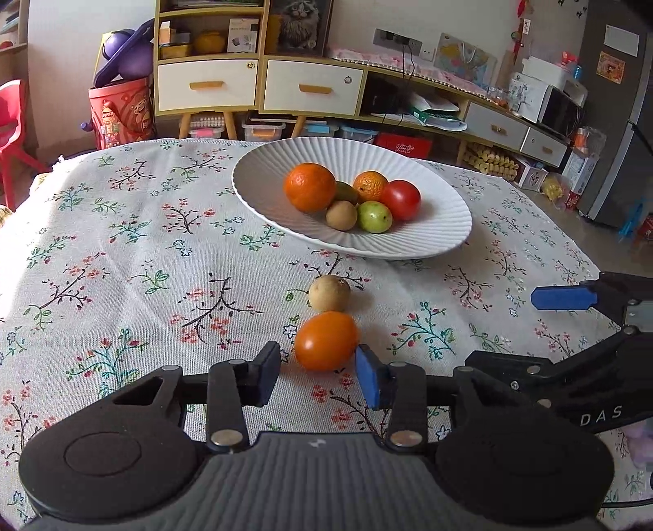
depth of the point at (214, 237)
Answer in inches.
8.9 in.
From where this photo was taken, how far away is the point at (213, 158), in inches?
Roughly 12.8 in.
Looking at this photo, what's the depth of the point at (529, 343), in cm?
I'd say 19.7 cm.
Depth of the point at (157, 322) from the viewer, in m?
It's roughly 0.161 m from the lens.
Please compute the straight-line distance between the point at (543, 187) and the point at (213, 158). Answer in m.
Just about 1.954 m.
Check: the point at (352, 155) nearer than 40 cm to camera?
yes
